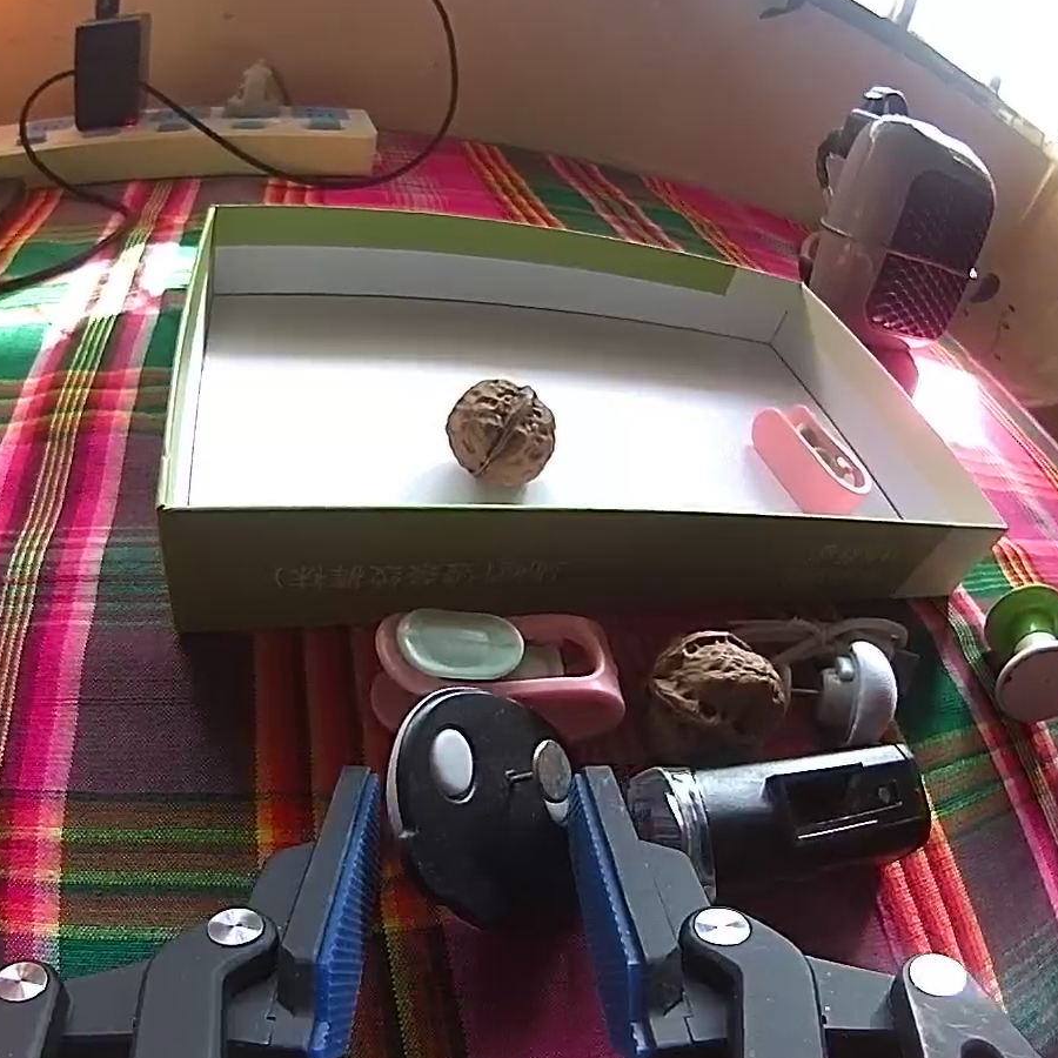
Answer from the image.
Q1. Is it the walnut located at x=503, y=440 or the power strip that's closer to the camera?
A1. Looks like the walnut.

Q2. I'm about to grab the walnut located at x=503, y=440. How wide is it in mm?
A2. Looks like 27 millimetres.

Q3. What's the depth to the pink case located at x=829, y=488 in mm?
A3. It's roughly 206 millimetres from the lens.

